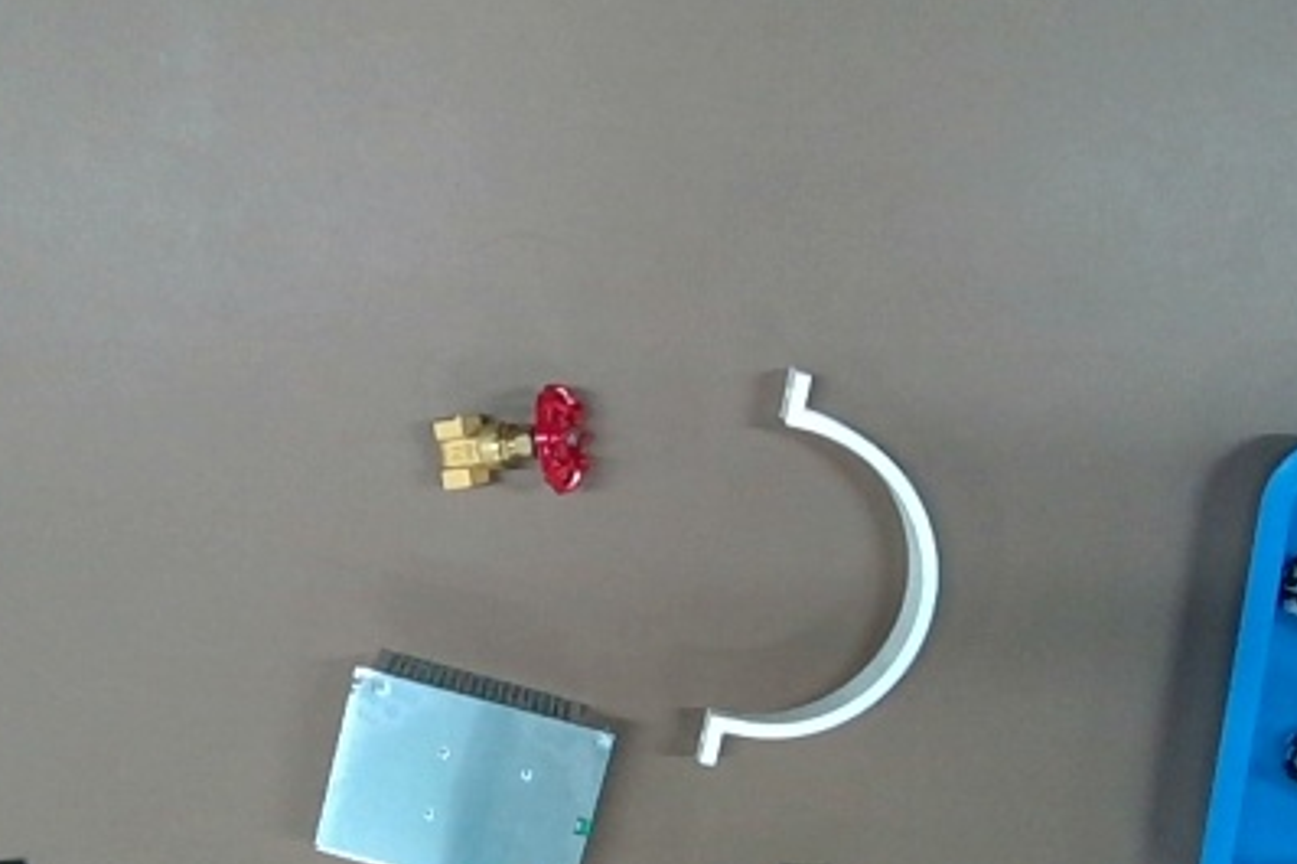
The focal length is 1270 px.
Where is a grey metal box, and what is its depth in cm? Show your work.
Pixel: (467, 777)
Edge pixels: (341, 747), (596, 816)
Span in pixels = sqrt((596 - 341)^2 + (816 - 747)^2) = 264 px
True span: about 12.9 cm
Distance = focal length * true span / span in pixels = 1270 * 12.9 / 264 = 62.1 cm
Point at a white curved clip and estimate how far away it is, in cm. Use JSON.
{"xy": [881, 673], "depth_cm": 61.0}
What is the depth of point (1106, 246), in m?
0.597
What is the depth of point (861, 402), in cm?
61.5
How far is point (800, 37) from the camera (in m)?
0.597
